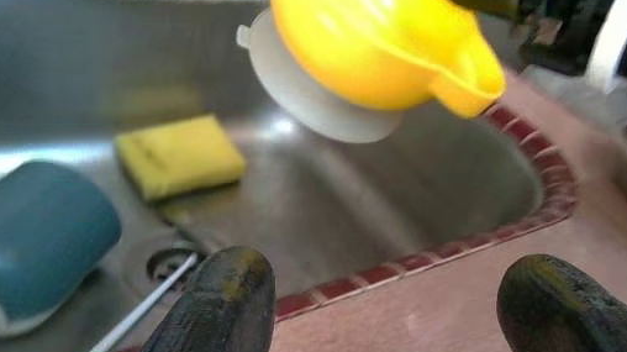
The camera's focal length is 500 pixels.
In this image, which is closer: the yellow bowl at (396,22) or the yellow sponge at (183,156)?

Should be the yellow bowl.

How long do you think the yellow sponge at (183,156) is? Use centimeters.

Approximately 9.3 centimeters.

